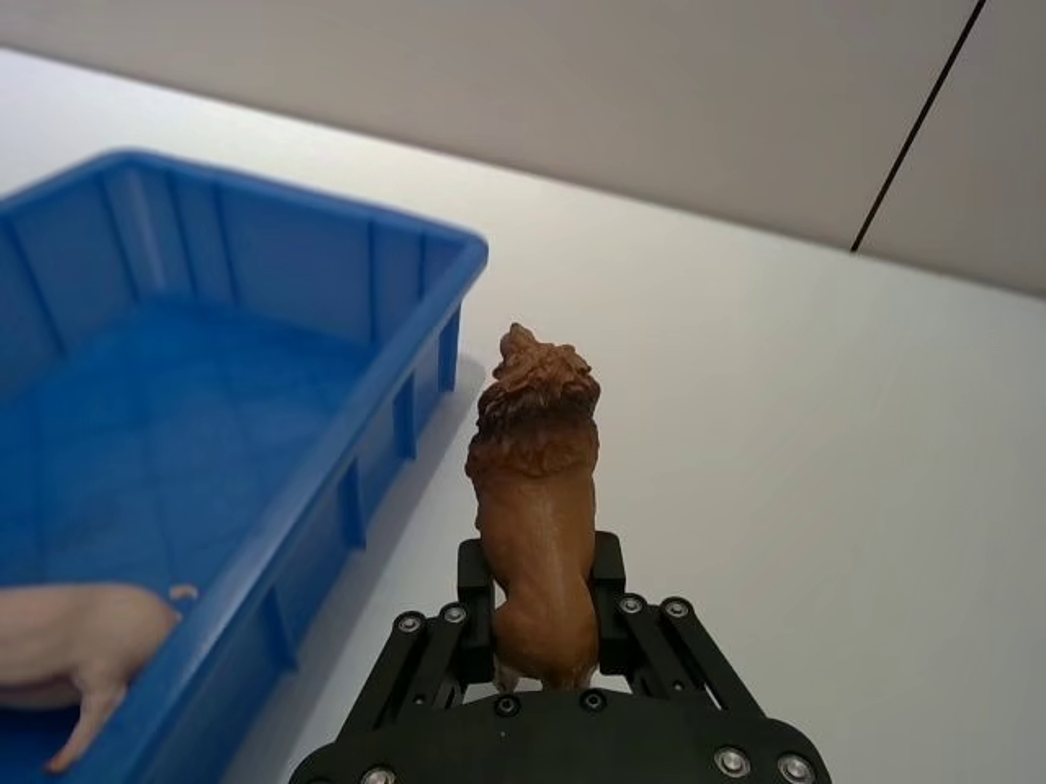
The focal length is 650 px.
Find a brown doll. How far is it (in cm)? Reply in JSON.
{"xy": [535, 445], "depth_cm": 15.8}
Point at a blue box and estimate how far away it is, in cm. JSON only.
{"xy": [231, 342], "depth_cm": 30.5}
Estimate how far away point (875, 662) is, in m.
0.226
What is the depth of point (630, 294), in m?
0.398
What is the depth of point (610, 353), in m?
0.349
